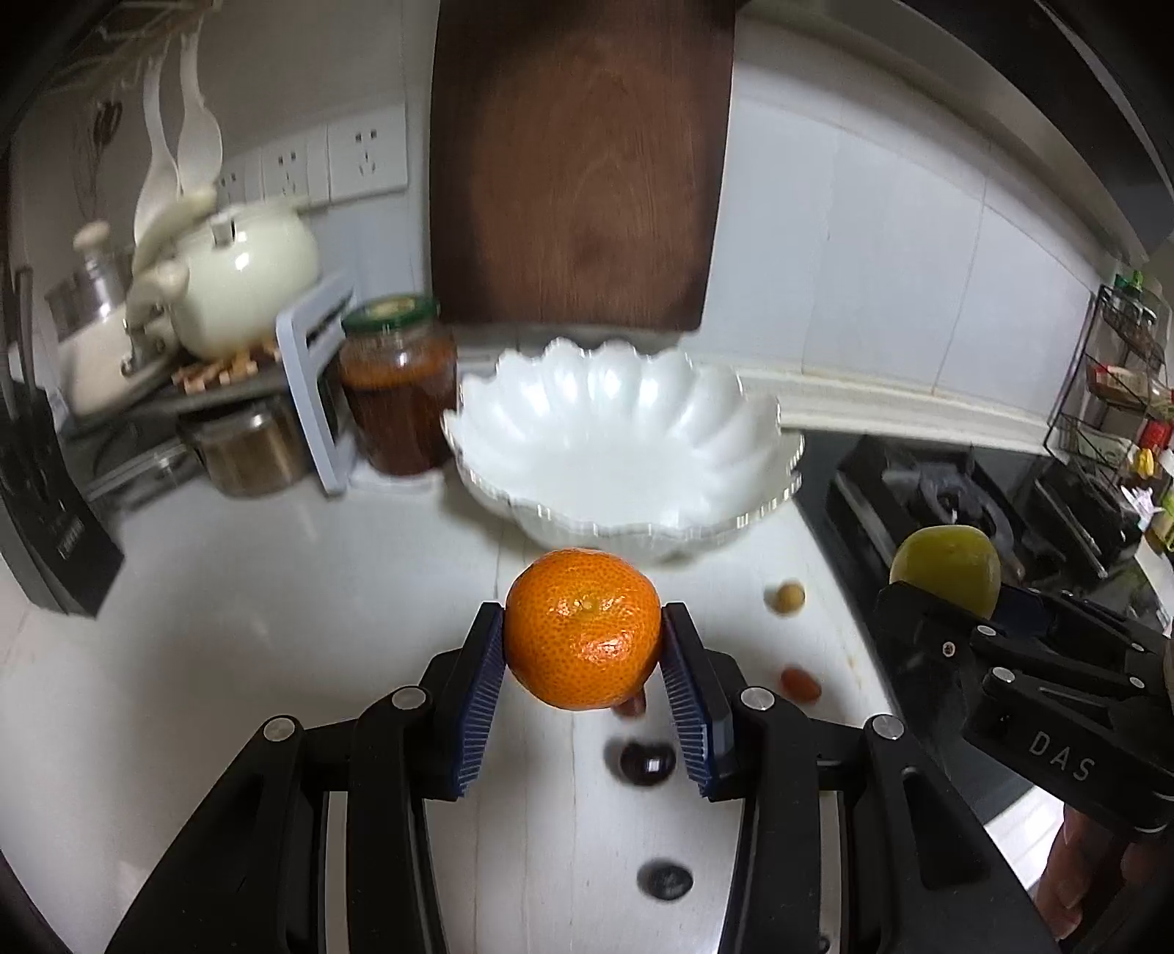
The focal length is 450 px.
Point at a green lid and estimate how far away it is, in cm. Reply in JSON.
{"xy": [393, 312], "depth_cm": 30.5}
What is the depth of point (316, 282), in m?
0.33
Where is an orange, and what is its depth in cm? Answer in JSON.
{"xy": [580, 614], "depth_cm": 10.4}
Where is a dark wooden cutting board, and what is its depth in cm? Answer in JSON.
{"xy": [577, 150], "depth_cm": 30.9}
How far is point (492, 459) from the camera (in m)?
0.36
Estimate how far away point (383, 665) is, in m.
0.24
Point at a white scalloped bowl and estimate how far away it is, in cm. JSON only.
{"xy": [621, 452], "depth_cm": 41.0}
